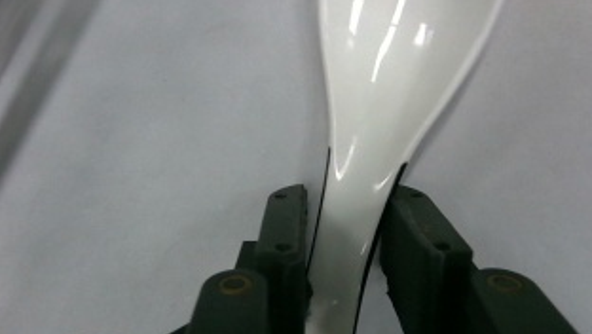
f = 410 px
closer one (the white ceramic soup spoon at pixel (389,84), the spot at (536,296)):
the spot at (536,296)
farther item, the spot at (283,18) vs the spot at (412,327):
the spot at (283,18)
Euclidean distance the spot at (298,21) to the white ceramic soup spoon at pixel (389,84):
0.03 m
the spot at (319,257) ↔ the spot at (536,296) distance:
0.04 m
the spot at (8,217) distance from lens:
0.11 m
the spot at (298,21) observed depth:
0.11 m
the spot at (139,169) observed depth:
0.11 m
